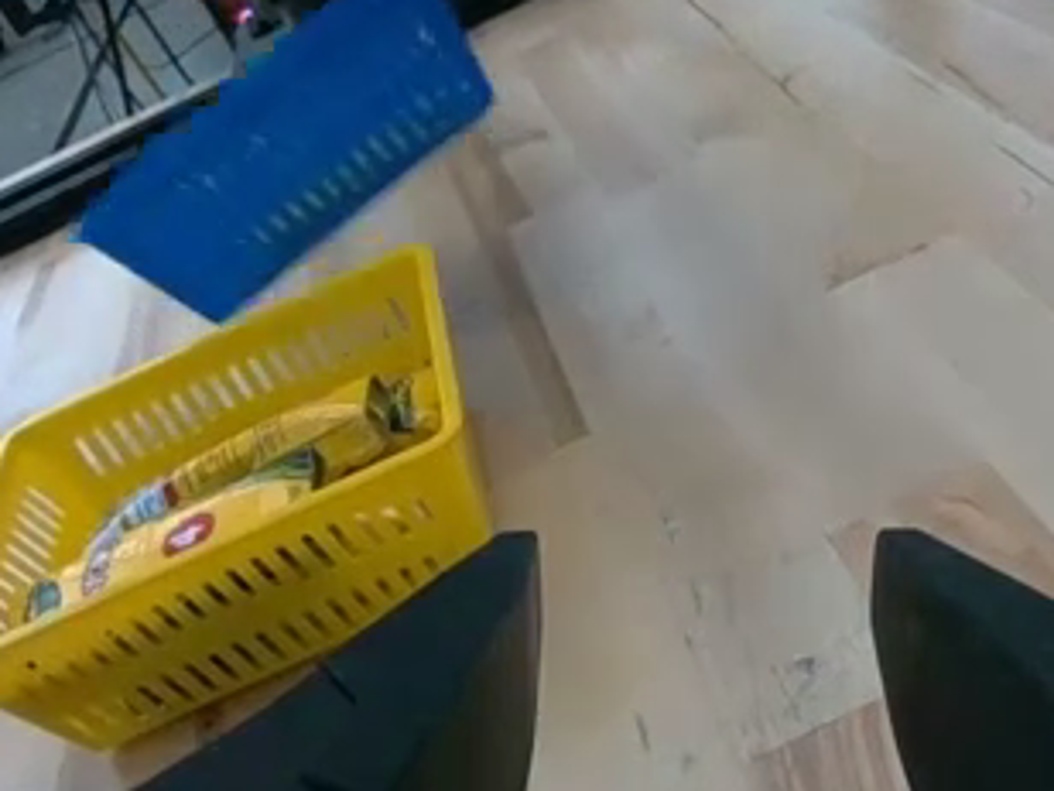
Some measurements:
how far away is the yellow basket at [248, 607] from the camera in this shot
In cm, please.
28.6 cm
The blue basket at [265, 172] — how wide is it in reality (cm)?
5.6 cm
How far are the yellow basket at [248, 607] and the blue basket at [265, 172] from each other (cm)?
15.0 cm
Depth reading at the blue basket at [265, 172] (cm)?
36.3 cm
